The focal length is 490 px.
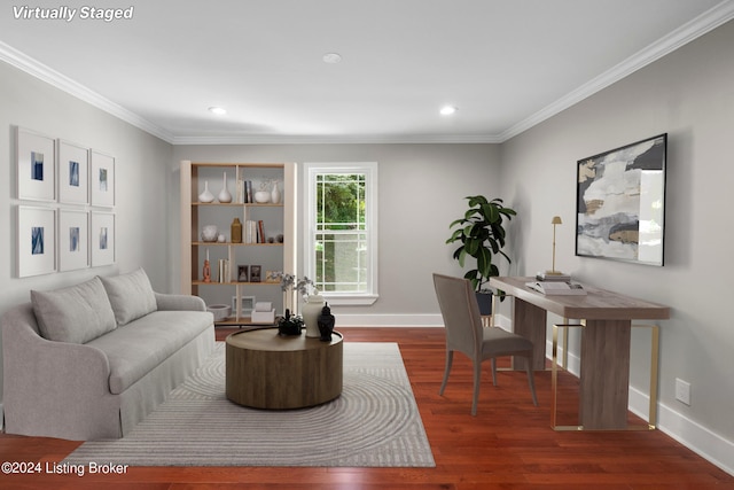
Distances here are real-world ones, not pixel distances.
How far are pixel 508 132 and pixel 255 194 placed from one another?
10.4ft

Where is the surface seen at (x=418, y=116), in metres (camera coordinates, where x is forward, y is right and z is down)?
(5.17, 0.54, -1.36)

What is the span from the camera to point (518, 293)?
3.76 metres

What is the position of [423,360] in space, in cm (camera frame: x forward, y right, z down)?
(470, 55, 111)

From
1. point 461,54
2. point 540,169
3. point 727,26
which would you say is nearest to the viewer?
point 727,26

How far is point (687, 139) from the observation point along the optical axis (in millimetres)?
2941

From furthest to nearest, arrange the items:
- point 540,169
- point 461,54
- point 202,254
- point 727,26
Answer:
point 202,254 > point 540,169 > point 461,54 > point 727,26

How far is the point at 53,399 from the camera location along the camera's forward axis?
293 cm

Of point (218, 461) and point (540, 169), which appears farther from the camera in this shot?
point (540, 169)

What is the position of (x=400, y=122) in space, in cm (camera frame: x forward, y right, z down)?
(543, 38, -136)

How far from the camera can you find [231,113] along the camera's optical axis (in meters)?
5.00

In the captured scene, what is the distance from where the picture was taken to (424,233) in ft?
20.8

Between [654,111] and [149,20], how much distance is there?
3.20 metres

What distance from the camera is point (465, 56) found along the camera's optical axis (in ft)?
11.1

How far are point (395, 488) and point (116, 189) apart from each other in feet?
12.8

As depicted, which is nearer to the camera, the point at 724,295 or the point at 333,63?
the point at 724,295

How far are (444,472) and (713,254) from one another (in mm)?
1905

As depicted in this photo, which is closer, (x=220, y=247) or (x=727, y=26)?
(x=727, y=26)

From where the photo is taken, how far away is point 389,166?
6309 millimetres

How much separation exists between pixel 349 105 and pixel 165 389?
2938 mm

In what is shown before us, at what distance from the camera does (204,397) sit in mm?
3613

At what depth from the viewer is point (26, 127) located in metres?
3.44

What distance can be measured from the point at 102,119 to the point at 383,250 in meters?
3.44
